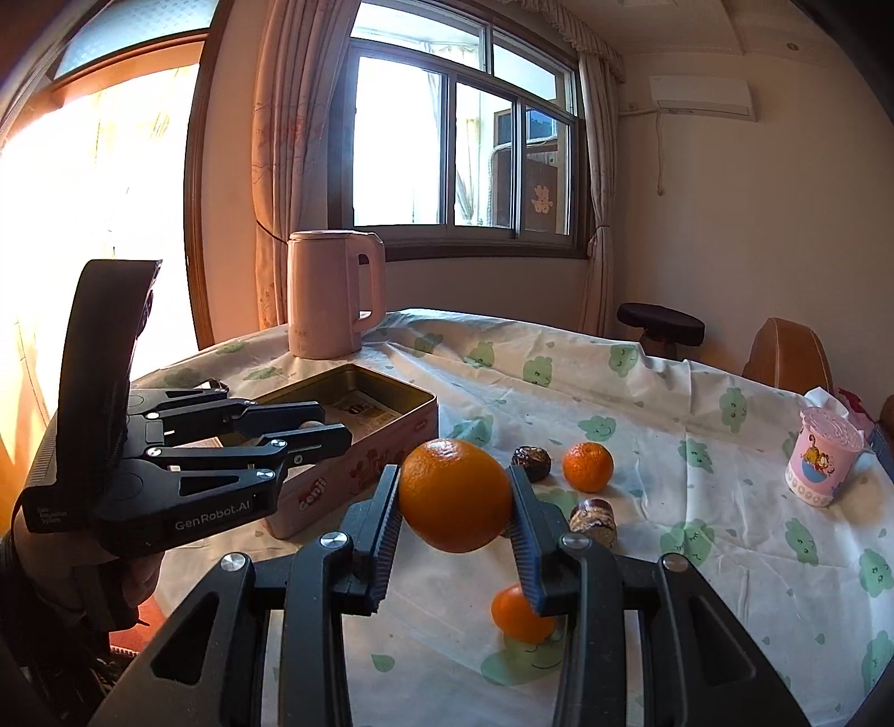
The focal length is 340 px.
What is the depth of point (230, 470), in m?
0.12
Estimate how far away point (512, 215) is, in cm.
180.4
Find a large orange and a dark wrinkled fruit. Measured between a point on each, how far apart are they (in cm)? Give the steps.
Large orange: pixel (454, 493), depth ≈ 9.6 cm
Dark wrinkled fruit: pixel (535, 460), depth ≈ 28.9 cm
Offset in the image plane ≈ 8.1 cm
Depth offset = 28.9 - 9.6 = 19.3 cm
Straight-line distance = √(offset in the image plane² + depth offset²) = √(8.1² + 19.3²) = 20.9 cm
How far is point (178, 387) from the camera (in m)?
0.42
